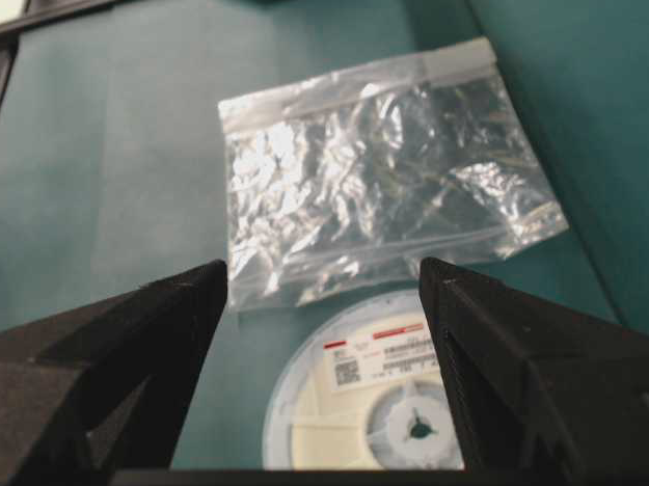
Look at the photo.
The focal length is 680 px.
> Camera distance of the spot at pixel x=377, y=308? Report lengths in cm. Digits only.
42.3
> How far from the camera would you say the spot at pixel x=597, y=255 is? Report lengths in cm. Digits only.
41.6
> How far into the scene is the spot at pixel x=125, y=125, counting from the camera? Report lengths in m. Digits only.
0.589
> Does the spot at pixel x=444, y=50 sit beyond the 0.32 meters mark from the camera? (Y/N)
Y
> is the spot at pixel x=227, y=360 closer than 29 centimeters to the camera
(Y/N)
N
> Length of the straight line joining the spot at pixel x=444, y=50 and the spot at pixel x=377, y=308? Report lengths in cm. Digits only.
24.3
